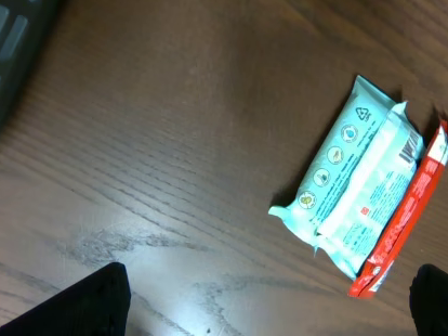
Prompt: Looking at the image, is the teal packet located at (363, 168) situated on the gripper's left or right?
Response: From what I can see, right.

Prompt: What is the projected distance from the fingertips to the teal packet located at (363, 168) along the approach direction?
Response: Still 0.154 m.

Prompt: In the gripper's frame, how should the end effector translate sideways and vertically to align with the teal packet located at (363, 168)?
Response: You'd move 0.069 m right and 0.045 m down.

